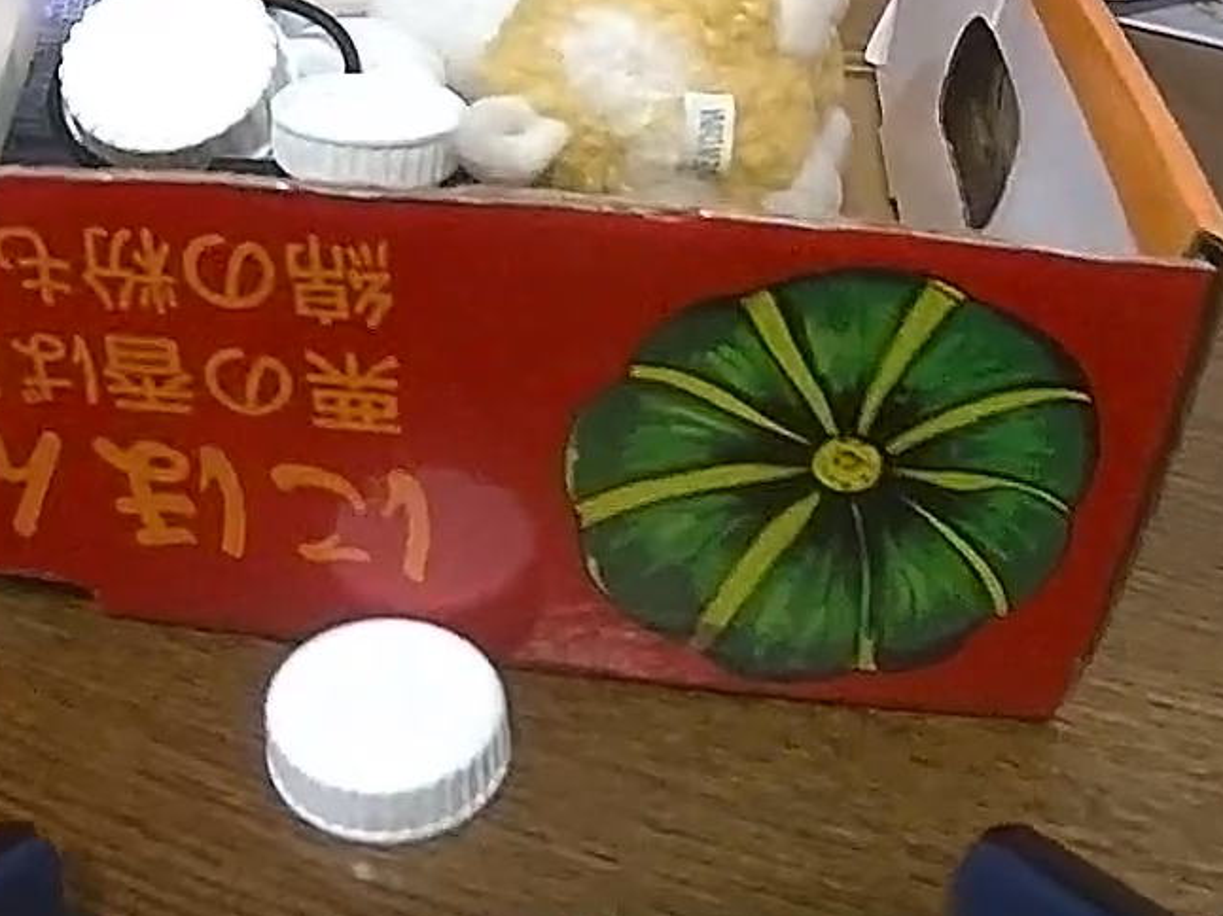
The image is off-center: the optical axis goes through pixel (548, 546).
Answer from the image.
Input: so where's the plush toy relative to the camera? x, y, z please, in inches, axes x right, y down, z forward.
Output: (0.8, -2.5, 7.8)
